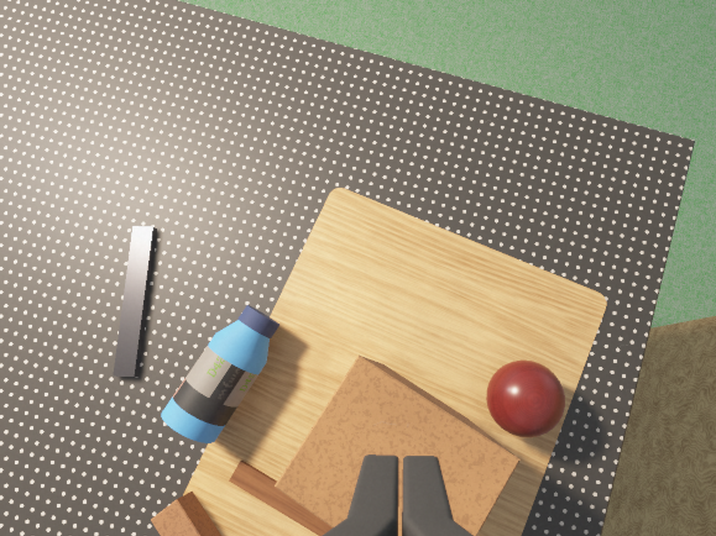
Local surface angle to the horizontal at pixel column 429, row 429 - 0°
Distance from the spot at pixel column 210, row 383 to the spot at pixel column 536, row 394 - 23.3 centimeters
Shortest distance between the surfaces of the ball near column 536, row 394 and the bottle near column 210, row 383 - 17.0 centimeters
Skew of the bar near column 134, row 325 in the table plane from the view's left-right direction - 87°
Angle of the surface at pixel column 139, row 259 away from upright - 90°
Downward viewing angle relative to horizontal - 75°
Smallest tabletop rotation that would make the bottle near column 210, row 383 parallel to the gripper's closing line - 59°
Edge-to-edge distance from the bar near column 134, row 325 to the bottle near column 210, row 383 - 4.8 centimeters
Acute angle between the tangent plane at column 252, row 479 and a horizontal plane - 0°
